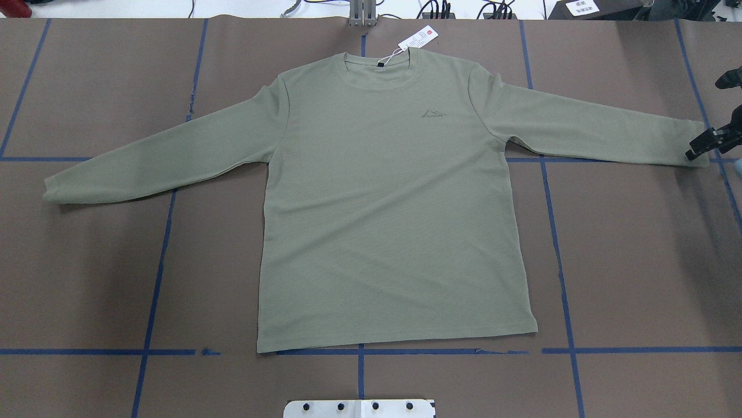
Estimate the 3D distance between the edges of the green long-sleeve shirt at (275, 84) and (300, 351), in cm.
59.9
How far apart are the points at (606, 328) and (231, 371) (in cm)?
71.1
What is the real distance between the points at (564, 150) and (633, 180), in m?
0.160
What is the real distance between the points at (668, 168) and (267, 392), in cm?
95.7
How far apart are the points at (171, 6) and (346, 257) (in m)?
0.959
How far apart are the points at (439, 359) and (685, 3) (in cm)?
121.7
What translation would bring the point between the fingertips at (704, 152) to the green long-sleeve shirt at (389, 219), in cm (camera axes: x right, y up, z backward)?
-70.3, -14.6, 4.9
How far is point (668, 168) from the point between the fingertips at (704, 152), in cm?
9.3
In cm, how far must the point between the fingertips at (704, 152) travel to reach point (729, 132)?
10.9
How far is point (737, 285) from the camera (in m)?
0.814
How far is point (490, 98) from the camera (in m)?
0.944
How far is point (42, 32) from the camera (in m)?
1.021
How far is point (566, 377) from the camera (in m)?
0.743
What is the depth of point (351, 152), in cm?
90.4
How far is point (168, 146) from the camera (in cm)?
90.0
